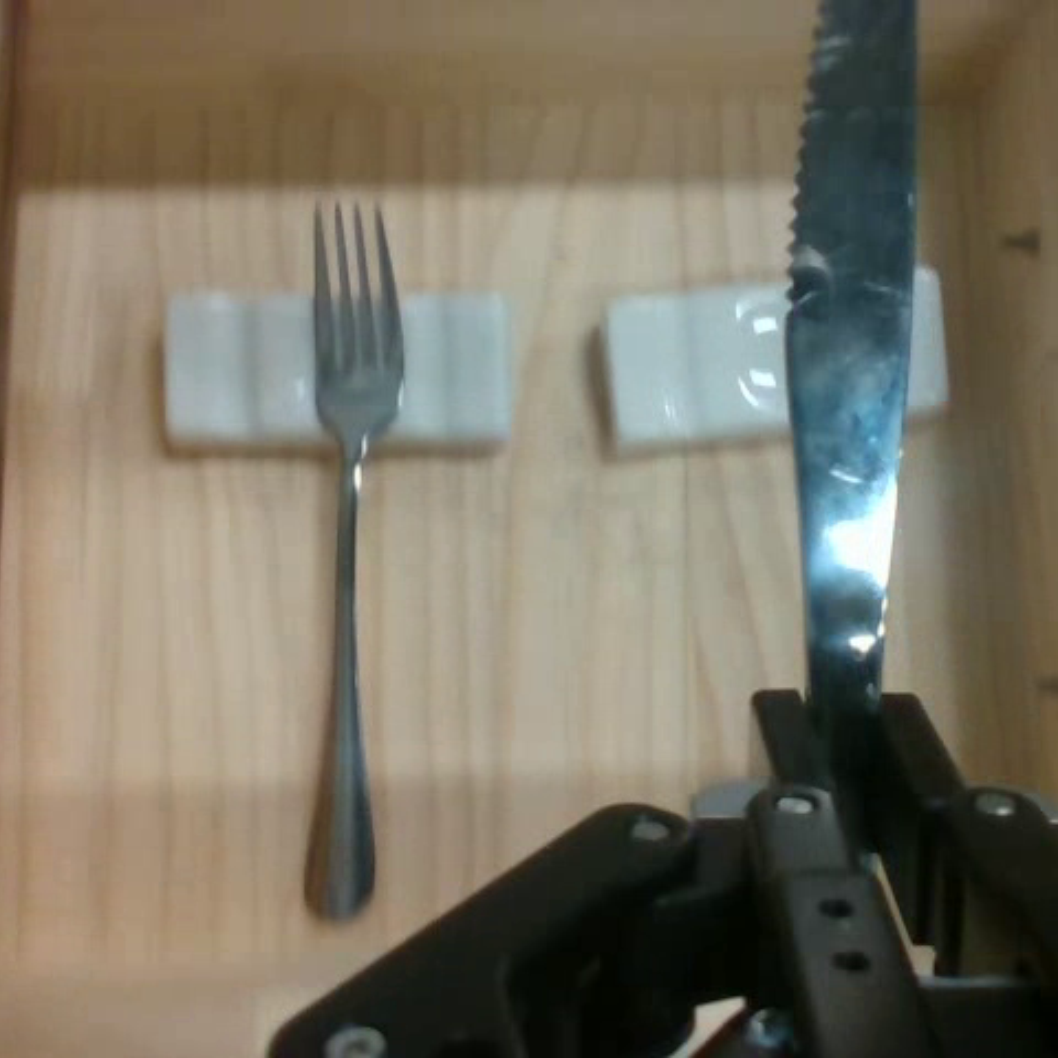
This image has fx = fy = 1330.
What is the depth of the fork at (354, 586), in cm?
42.0
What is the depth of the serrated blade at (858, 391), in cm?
16.3
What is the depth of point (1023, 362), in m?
0.407
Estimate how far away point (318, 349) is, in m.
0.412
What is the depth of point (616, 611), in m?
0.421
